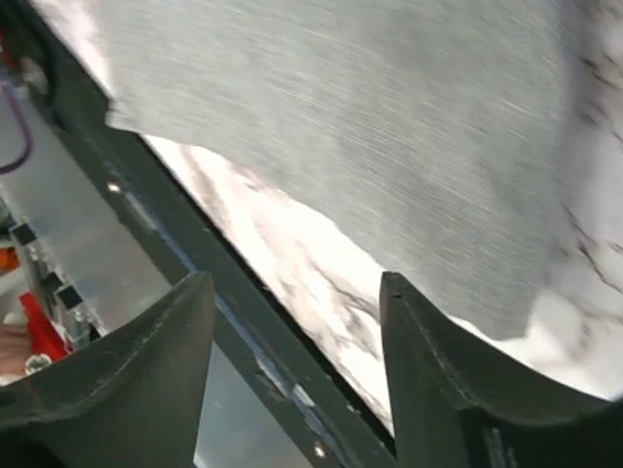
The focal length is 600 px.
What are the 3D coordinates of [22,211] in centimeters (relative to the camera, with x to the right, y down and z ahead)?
(-41.1, -3.3, 85.0)

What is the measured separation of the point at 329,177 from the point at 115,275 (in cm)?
43.5

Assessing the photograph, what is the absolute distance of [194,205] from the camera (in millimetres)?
371

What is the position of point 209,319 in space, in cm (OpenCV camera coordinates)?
(-2.5, 2.0, 14.6)

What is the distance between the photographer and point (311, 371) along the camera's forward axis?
1.206ft

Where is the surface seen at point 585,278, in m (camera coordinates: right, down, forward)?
(0.079, 0.013, 0.170)

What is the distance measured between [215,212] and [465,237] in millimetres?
182

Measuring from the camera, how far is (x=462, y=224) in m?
0.196

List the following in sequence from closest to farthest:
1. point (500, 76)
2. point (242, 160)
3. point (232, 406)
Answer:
1. point (500, 76)
2. point (242, 160)
3. point (232, 406)

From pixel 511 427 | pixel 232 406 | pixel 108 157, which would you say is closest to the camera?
pixel 511 427

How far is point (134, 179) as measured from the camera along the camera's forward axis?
1.379ft

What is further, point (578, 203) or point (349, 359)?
point (349, 359)

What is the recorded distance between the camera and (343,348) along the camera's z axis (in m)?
0.314

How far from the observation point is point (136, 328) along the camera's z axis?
0.353ft

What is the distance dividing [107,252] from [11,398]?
53.4 centimetres

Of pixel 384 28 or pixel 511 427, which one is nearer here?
pixel 511 427

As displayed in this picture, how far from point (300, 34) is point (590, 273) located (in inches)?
4.75

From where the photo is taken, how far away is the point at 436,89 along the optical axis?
6.84 inches

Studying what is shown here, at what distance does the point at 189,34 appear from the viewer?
25.9cm

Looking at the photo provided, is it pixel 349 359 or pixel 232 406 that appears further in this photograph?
pixel 232 406

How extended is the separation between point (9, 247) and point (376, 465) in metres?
2.043

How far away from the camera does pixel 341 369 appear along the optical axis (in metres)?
0.330
